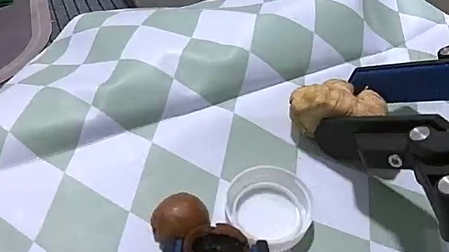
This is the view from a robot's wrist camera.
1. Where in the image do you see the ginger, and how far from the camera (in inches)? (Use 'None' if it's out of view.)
(332, 105), 5.7 in
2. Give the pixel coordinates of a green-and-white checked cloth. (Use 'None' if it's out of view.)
(103, 137)
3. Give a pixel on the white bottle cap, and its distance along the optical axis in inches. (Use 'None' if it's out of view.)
(269, 206), 5.4 in
